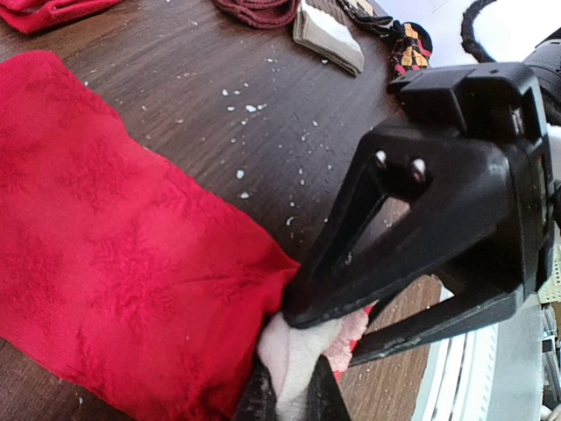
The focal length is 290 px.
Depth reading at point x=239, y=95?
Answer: 135 millimetres
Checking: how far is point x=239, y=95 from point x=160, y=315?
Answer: 106 millimetres
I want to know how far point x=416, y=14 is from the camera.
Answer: 456 millimetres
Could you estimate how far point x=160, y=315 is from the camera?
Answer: 78 millimetres
